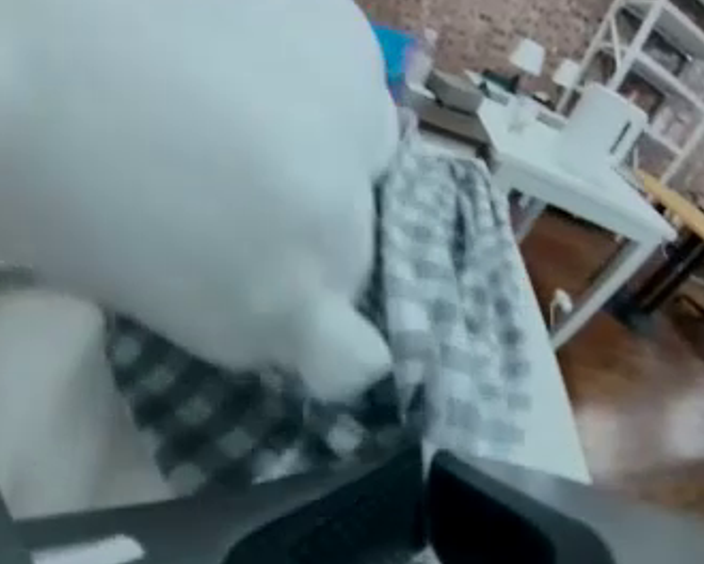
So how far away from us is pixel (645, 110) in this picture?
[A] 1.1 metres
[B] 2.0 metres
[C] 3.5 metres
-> B
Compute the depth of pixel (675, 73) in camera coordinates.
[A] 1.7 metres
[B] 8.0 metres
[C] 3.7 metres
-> A
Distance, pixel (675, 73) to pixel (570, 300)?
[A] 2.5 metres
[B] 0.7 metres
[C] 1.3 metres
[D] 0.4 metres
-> A
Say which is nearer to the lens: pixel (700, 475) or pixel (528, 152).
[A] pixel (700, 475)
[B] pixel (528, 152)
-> B
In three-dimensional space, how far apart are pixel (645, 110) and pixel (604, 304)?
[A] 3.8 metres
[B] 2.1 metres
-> B
